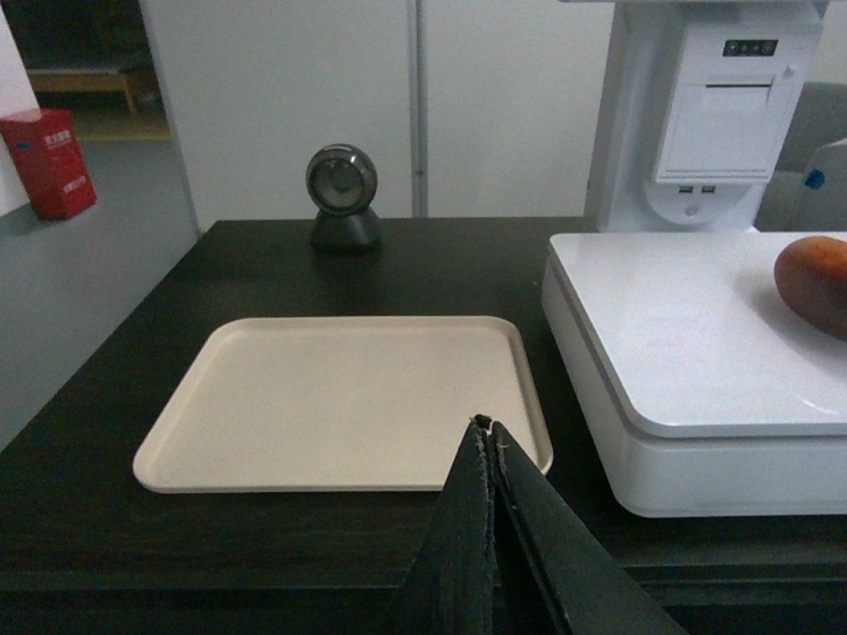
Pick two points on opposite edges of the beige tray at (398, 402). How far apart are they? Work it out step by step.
Actual size: about 30.7 cm
Endpoints: (166, 406), (538, 401)
Size in pixels = sqrt((538 - 166)^2 + (406 - 401)^2) = 372 px
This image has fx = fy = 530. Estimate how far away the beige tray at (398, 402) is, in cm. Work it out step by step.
Depth = focal length * actual size / size in pixels = 530 * 30.7 / 372 = 43.7 cm
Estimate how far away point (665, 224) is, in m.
0.599
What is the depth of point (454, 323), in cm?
54.9
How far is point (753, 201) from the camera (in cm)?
59.7
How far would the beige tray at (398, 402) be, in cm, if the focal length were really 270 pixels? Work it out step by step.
Depth = focal length * actual size / size in pixels = 270 * 30.7 / 372 = 22.3 cm
